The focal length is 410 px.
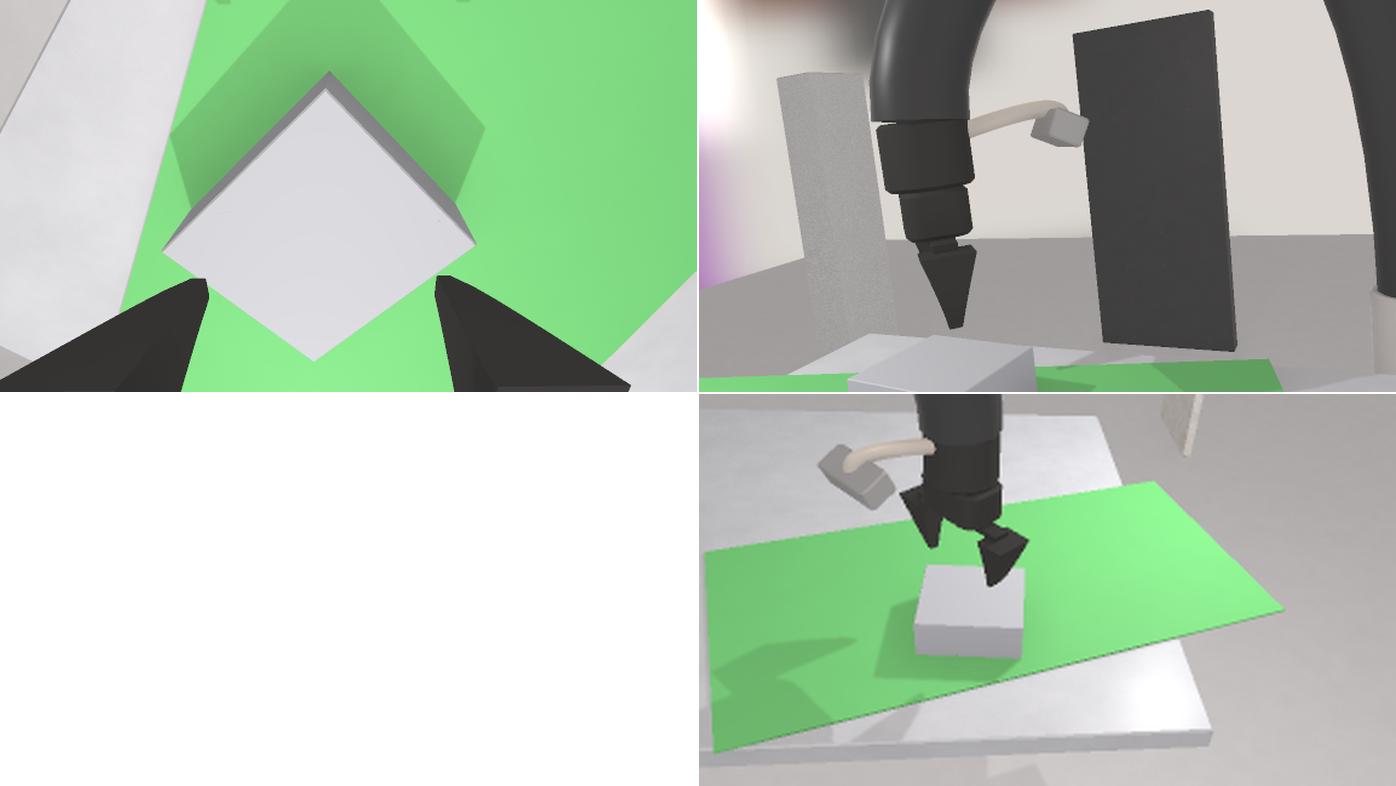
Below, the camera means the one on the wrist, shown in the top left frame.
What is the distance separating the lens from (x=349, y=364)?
294 mm

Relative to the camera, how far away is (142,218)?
244 mm

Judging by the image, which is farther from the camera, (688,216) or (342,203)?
(688,216)

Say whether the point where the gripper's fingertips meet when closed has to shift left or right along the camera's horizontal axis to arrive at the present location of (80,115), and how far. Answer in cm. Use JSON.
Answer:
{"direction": "left", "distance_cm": 13.0}

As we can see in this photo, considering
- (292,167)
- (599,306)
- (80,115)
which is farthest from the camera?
(599,306)

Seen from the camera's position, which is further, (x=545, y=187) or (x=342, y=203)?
(x=545, y=187)

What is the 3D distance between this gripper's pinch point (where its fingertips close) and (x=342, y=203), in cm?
4.5

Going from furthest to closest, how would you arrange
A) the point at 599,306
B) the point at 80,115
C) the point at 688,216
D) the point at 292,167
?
the point at 599,306, the point at 688,216, the point at 80,115, the point at 292,167

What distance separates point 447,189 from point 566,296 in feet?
0.379

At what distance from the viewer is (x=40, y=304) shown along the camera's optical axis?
271 mm

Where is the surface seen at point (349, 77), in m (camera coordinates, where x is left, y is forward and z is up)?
(-0.001, 0.206, 0.060)

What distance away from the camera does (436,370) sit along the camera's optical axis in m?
0.297

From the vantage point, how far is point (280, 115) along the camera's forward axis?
0.703ft

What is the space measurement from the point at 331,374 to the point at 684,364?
0.257 m

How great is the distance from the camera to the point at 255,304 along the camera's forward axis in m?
0.213

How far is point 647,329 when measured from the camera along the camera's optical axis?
0.285 metres

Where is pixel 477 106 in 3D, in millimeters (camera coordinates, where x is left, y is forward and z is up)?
(-67, 213, 46)

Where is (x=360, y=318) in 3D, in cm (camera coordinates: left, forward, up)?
(-0.6, 21.7, -6.5)

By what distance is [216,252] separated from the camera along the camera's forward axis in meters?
0.198

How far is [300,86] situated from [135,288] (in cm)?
16.9

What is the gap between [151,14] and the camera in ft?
0.641

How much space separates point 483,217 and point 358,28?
12.7 centimetres

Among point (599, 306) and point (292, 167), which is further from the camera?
point (599, 306)

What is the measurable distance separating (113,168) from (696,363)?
414mm

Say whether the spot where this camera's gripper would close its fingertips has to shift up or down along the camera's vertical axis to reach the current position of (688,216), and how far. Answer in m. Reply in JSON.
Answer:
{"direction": "up", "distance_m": 0.022}

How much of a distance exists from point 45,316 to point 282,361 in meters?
0.160

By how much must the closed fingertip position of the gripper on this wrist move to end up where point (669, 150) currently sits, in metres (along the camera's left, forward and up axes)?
(-0.185, 0.069, 0.059)
